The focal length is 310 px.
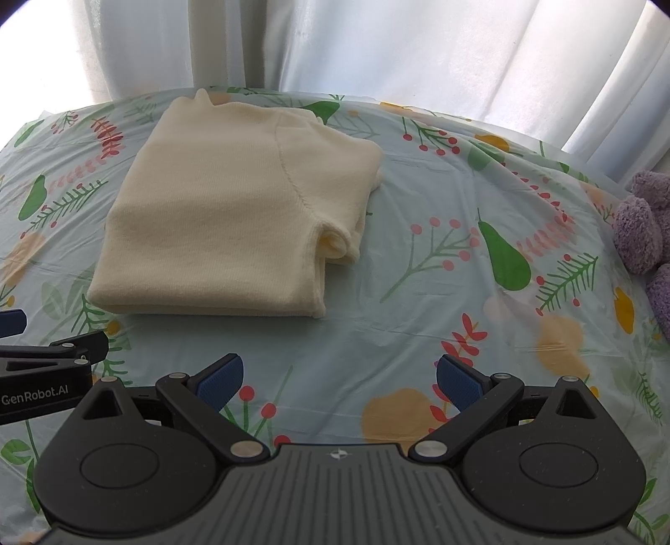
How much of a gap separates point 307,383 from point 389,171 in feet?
0.793

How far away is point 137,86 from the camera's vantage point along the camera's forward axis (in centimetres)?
37.5

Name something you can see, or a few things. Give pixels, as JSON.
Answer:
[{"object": "fuzzy purple plush toy", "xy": [645, 226]}]

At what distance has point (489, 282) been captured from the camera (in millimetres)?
269

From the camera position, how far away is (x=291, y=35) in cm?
34.7

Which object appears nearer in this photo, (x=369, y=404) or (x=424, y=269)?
(x=369, y=404)

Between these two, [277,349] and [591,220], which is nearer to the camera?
[277,349]

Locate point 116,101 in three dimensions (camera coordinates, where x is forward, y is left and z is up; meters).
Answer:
(0.358, 0.375, 0.308)

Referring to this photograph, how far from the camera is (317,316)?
0.758 ft

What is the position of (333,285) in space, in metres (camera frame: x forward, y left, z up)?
(0.252, 0.004, -0.001)

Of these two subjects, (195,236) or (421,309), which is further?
(421,309)

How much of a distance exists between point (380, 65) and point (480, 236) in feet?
1.044

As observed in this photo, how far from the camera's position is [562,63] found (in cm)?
30.0

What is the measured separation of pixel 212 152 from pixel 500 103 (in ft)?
1.516

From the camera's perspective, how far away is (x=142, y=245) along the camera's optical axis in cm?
20.8

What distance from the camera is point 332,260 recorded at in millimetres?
237

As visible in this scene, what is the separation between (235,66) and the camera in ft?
1.256

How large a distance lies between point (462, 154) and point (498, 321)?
232 mm
